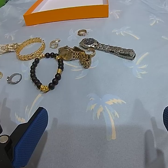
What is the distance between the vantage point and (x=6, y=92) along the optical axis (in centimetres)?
18.8

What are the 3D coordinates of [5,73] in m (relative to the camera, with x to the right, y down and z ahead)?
(-0.134, -0.015, 0.216)

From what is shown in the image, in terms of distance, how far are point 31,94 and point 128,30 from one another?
0.677 feet

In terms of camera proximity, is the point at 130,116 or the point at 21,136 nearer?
the point at 21,136

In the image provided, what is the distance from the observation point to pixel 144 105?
14.6 cm

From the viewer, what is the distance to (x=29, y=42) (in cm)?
26.3

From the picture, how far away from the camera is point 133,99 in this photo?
15.4 cm

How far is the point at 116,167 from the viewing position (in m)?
0.111

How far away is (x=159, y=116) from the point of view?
134 millimetres

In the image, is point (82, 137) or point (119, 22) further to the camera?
point (119, 22)

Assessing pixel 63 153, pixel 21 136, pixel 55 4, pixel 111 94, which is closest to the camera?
pixel 21 136

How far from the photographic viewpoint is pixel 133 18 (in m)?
0.280

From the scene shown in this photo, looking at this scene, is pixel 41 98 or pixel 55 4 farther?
pixel 55 4

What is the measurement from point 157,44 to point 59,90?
0.569 ft

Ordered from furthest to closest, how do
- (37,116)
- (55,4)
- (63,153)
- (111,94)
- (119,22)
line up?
(55,4) > (119,22) > (111,94) > (63,153) > (37,116)

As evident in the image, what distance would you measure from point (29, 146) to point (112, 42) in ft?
0.662

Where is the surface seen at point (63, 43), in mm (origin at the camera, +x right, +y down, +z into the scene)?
(-37, -71, 247)

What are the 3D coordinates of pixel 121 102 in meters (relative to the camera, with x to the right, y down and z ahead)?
(0.041, 0.021, 0.154)

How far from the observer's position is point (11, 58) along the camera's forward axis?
24.1cm

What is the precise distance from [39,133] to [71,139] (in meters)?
0.045

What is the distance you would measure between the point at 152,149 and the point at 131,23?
24.7 cm

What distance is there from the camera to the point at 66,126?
14.6 centimetres

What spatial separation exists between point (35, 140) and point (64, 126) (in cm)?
5.5
